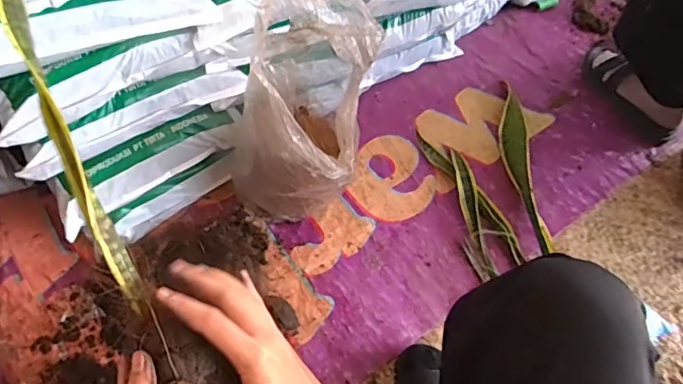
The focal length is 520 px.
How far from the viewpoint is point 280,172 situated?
2.476 ft

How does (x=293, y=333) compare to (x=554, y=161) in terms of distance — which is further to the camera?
(x=554, y=161)

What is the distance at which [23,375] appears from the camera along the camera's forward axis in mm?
729

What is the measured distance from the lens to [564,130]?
42.21 inches

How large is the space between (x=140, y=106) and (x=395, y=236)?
471 mm

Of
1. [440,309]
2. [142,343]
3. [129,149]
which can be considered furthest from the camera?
[440,309]

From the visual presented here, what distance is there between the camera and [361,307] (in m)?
0.851

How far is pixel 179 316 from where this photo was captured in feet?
1.149

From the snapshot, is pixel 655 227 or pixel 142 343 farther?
pixel 655 227

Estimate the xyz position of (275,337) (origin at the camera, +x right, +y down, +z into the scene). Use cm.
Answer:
(-4.8, 10.3, 37.3)

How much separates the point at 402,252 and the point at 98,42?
57.4 cm

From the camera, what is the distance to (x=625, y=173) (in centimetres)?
102.5

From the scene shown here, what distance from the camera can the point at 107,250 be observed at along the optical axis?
0.371m

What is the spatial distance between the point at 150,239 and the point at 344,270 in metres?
0.324

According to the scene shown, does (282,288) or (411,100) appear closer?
(282,288)

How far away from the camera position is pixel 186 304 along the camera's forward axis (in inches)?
13.94

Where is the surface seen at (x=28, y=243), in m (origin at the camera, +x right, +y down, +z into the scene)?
(-0.519, 0.085, 0.838)

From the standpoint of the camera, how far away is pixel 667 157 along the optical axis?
1043mm

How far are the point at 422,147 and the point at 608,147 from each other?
1.170 feet

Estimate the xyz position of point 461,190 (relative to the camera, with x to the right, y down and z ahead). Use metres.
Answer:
(0.215, -0.003, 0.964)

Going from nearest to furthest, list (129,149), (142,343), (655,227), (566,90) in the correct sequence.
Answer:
(142,343) < (129,149) < (655,227) < (566,90)

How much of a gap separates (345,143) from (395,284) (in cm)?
28.6

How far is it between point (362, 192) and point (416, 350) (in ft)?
1.014
